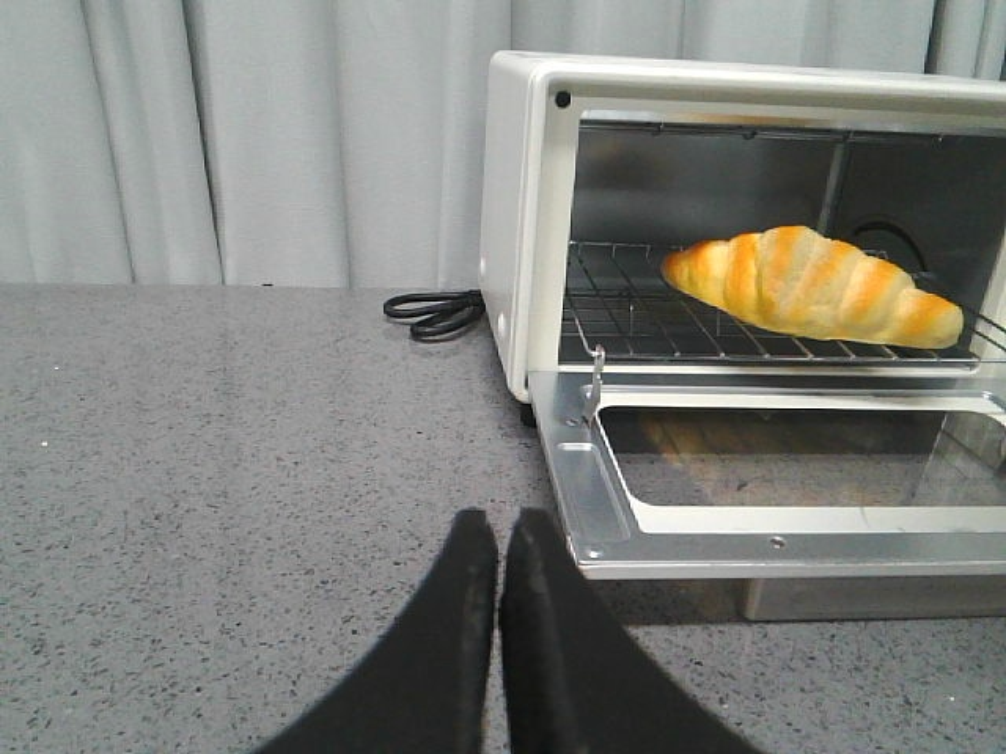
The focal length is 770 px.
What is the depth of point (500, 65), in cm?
49.3
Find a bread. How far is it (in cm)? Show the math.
Position in the image: (791, 281)
Edges: (803, 335), (825, 237)
Size in pixels = sqrt((825 - 803)**2 + (335 - 237)**2) = 100 px
Actual size ~ 5.4 cm
Depth = focal length * actual size / size in pixels = 770 * 5.4 / 100 = 41.6 cm
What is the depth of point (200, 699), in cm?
26.9
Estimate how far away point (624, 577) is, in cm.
29.4
